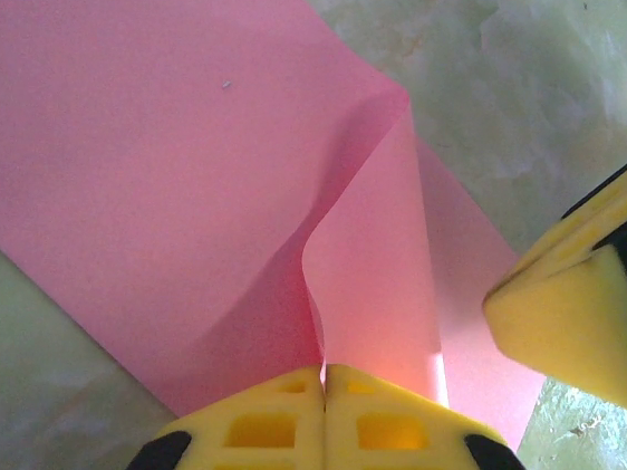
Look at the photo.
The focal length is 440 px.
Depth to the sheet at 187,146, please. Roughly is fine.
Approx. 0.10 meters.
Order the spot at pixel 464,444 and the spot at pixel 483,121 by distance to the camera: which is closest?
The spot at pixel 464,444.
Estimate how far the spot at pixel 411,70 lies from the sheet at 187,146 in the physical scene. Roughly is fine.
Approx. 0.08 meters.
At what distance from the camera does the spot at pixel 275,89 appear? Roughly is fine.
Approx. 0.11 meters.
Could you work out the distance between the spot at pixel 220,349 and the spot at pixel 464,444? Roughly is fine.
Approx. 0.05 meters.
please estimate depth for the spot at pixel 12,212
Roughly is fine.
Approx. 0.08 meters.
